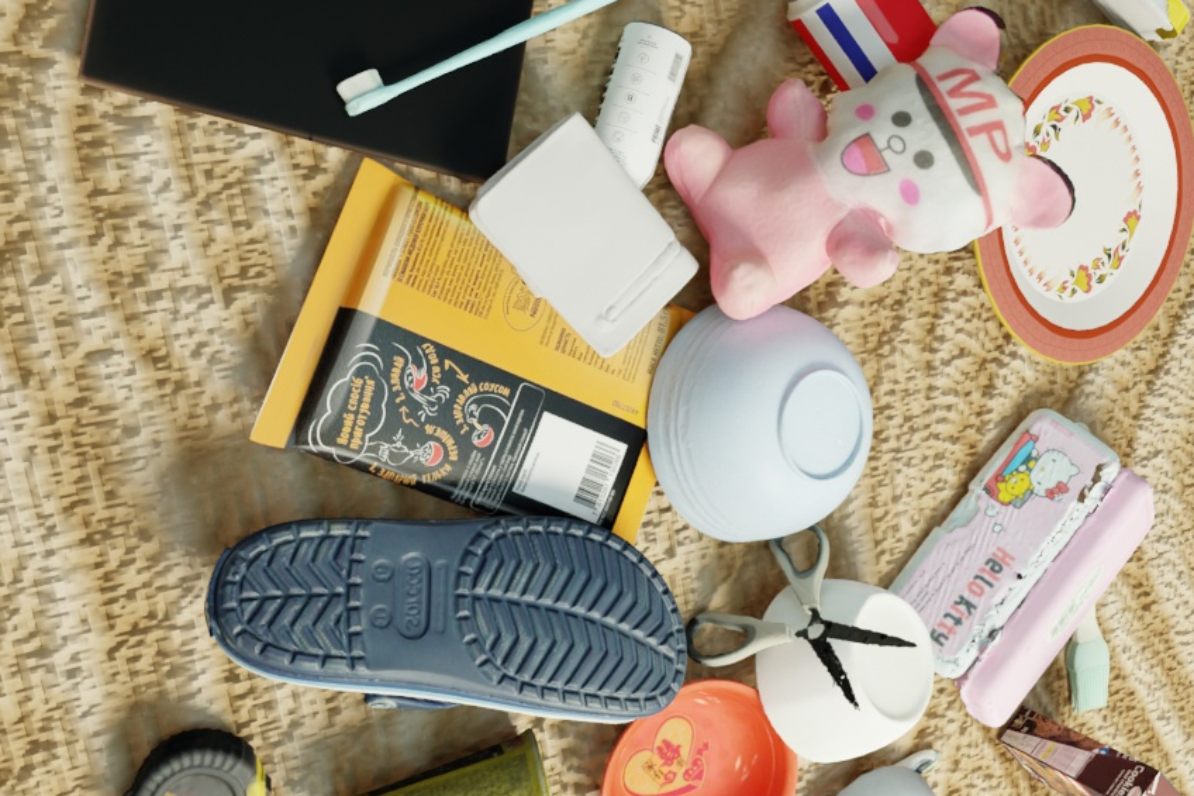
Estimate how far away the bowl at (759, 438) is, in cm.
77.1
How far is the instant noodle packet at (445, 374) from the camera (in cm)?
72.4
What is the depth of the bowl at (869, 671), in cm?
80.8
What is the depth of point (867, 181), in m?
0.70
